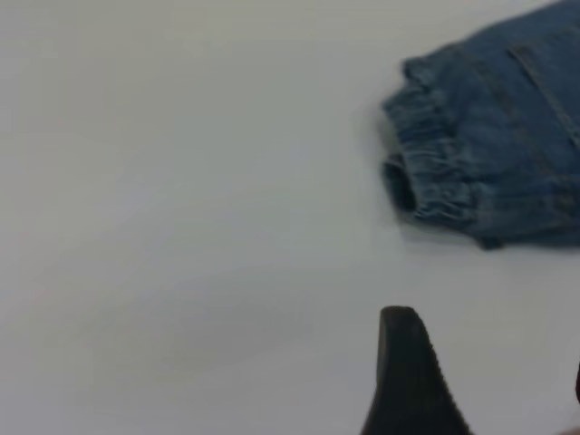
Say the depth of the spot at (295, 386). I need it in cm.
41.4

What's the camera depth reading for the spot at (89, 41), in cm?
58.2

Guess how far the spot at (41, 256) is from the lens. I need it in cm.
46.1

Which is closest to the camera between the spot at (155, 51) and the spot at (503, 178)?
spot at (503, 178)

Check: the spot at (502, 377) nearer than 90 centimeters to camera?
yes

